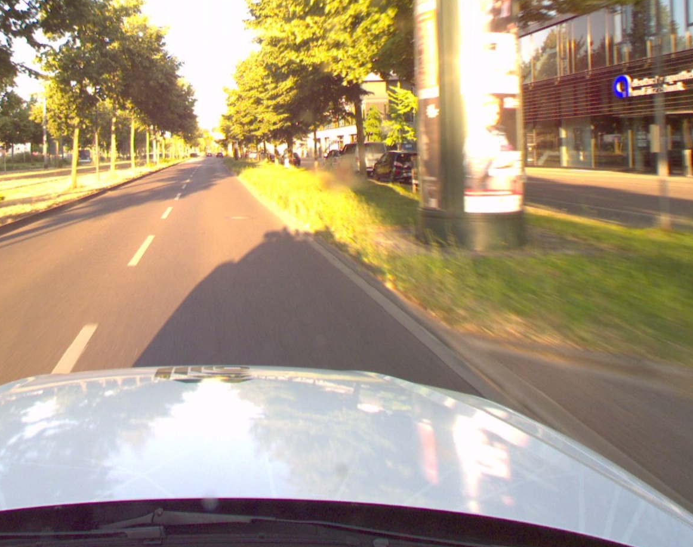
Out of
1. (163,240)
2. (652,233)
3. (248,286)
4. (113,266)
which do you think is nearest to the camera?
(248,286)

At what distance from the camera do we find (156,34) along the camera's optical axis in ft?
96.8

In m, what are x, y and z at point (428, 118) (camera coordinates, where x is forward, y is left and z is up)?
(9.28, -1.22, 2.36)

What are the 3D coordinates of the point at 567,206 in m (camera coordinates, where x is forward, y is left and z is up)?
(16.49, -5.32, 1.80)

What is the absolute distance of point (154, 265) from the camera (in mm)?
7706

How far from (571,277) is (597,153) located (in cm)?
2830

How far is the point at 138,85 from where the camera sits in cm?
3126

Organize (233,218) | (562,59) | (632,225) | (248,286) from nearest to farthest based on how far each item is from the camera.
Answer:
(248,286) → (632,225) → (233,218) → (562,59)

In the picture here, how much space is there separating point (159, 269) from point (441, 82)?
4.80m

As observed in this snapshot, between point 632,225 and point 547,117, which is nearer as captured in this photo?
point 632,225

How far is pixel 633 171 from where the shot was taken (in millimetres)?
30305

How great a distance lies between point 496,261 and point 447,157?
180 cm

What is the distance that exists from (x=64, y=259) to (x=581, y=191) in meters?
17.4

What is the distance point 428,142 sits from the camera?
30.7ft

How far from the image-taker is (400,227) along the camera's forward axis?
11.6 metres

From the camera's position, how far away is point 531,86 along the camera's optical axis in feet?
121

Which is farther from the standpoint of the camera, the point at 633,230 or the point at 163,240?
the point at 633,230

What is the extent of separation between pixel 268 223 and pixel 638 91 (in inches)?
874

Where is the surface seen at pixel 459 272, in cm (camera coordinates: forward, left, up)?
(706, -116, 6)

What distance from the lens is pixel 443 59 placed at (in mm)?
8887

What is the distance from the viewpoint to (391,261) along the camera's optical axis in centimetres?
782

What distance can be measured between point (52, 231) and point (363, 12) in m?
8.72

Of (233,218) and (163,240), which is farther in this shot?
(233,218)
